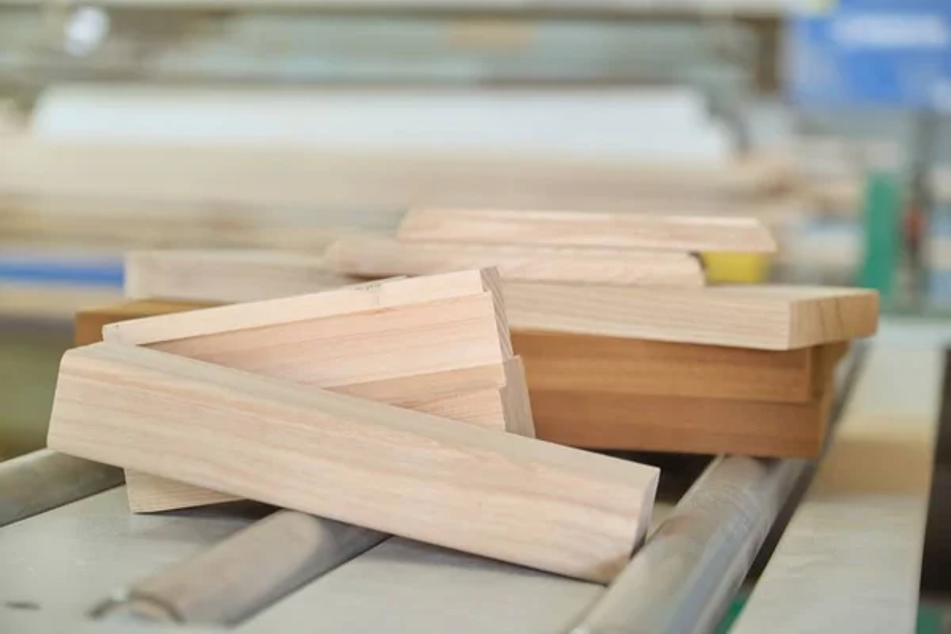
Please tell me the depth of the wooden plank at (603,363) as seen from the camera. Roughly is fine. Tell me briefly.
=> Roughly 1255 millimeters from the viewpoint.
Please tell me the depth of the angled wood piece at (352,462) as seen from the camera. Roughly is fine. Tell me briefly.
=> Roughly 1096 millimeters from the viewpoint.
Please tell me the depth of the metal pipe at (241,571) as seen from the camera. Roughly is fine. Tell me briefly.
=> Roughly 1032 millimeters from the viewpoint.
Please tell me the depth of the spot at (290,308) as seen from the camera. Roughly is fine. Tell me briefly.
=> Roughly 1165 millimeters from the viewpoint.
Please tell me the depth of the spot at (338,270) as seen from the camera. Roughly is fine. Tell me briefly.
=> Roughly 1316 millimeters from the viewpoint.
Please tell me the depth of the spot at (714,506) as seen from the camera. Roughly is fine. Tell me briefly.
=> Roughly 1156 millimeters from the viewpoint.
At what distance from the camera does the spot at (563,514) appear? Roughly is fine. Answer in a sentence.
=> The spot at (563,514) sits about 1067 millimeters away.
